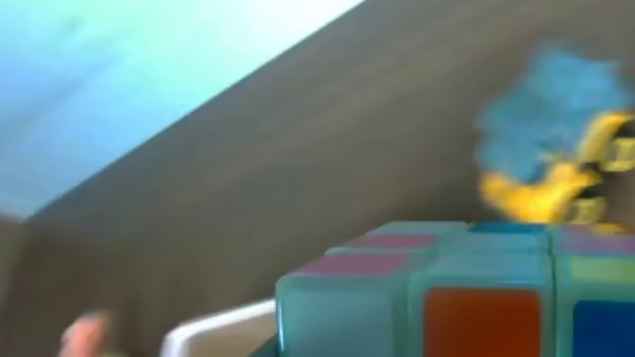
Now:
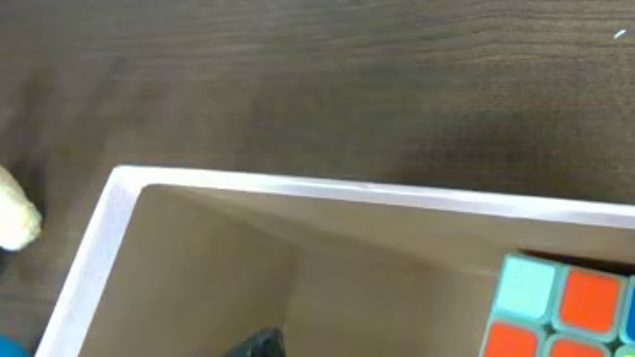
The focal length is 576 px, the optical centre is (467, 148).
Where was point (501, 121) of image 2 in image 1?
hidden
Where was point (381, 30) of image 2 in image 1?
[313, 208]
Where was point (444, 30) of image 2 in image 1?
[345, 198]
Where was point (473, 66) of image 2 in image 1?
[361, 215]
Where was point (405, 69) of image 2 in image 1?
[329, 228]
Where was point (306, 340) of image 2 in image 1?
out of view
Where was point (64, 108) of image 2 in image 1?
[144, 316]
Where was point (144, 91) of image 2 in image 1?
[190, 289]
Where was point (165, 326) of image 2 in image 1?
out of view
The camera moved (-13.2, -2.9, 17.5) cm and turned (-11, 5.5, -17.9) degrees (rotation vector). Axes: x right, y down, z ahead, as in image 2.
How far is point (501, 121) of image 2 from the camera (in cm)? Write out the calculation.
Match in image 1: hidden, so can't triangulate
Depth ≈ 26.6 cm
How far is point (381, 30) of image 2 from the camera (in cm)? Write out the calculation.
Match in image 1: (313, 208)
Lens distortion: small
With the camera's turn undone = (313, 208) rotated by (11, -5.5, 17.9) degrees = (257, 38)
Parallax in x = 257 − 381 = -124 px
Pixels from centre = 257 − 467 = -210 px
Depth = (focal length × move right − pixels from centre × move ahead) ÷ parallax = (576 × (-13.2) − (-210) × 17.5) ÷ (-124) = (-7603.2 − (-3675)) ÷ (-124) = -3928.2 ÷ (-124) = 31.7 cm
